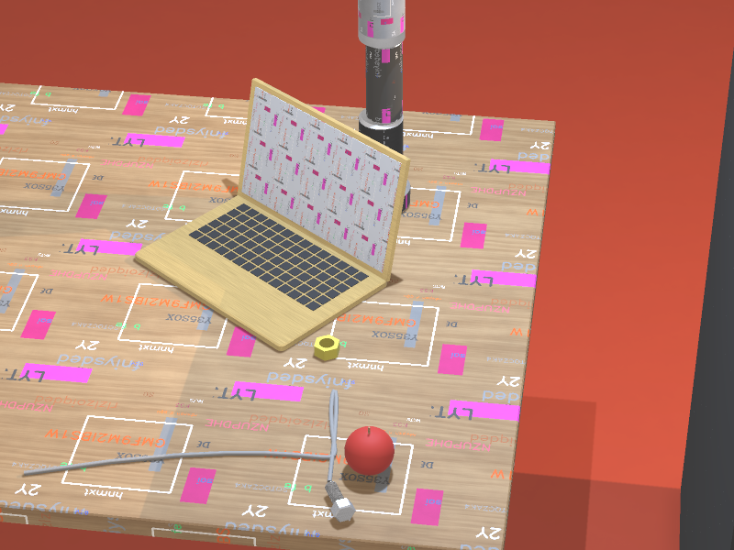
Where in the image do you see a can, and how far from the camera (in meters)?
[384,84], 2.789 meters

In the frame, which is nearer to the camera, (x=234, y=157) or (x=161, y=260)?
(x=161, y=260)

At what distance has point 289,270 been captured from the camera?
2.794 meters

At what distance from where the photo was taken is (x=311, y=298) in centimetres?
274.3

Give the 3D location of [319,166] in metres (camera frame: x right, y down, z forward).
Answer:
(-0.068, -0.157, 2.809)

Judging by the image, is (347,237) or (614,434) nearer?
(347,237)

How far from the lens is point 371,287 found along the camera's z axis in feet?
9.064

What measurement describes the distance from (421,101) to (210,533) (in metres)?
2.393

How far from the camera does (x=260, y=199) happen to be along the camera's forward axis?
2916 millimetres

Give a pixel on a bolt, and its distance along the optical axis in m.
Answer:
(339, 503), 2.392 m

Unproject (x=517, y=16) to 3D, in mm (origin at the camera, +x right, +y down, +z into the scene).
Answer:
(386, -664, 4984)

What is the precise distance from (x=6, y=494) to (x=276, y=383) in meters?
0.393

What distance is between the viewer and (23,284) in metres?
2.795

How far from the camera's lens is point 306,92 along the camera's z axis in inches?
184.96

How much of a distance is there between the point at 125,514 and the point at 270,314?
1.372 ft

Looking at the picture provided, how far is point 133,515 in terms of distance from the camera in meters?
2.414

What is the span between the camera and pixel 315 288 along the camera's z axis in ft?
9.058

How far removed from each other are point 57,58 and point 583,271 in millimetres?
1520

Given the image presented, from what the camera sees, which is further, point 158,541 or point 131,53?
point 131,53
